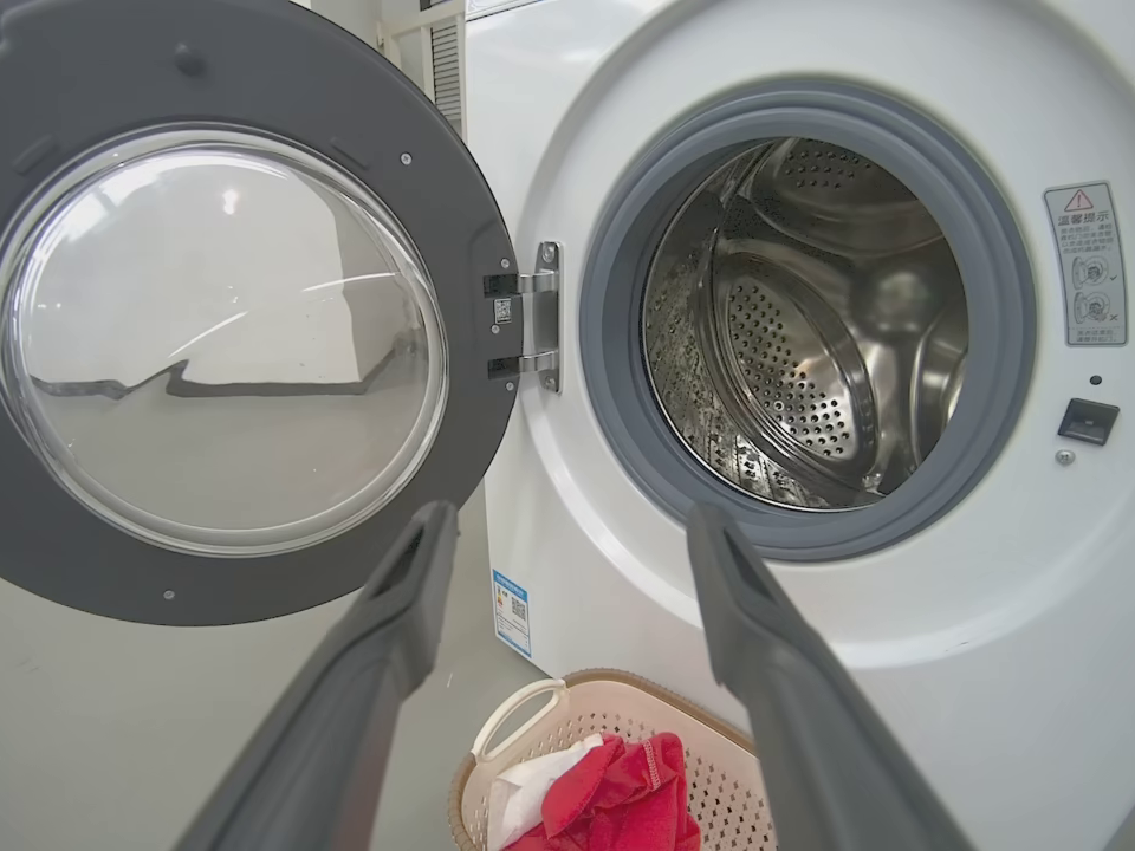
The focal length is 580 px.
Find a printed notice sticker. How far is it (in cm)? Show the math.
Pixel: (1081, 210)
Edge pixels: (1077, 186), (1102, 345)
Size in pixels = √((1102 - 1077)² + (345 - 186)²) = 161 px
Real size ≈ 7.9 cm
Distance = focal length · real size / size in pixels = 580 · 7.9 / 161 = 28.5 cm
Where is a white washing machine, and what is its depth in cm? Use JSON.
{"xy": [850, 279], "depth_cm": 65.9}
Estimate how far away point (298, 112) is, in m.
0.375
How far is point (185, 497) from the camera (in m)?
0.355
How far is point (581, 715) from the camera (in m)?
0.540
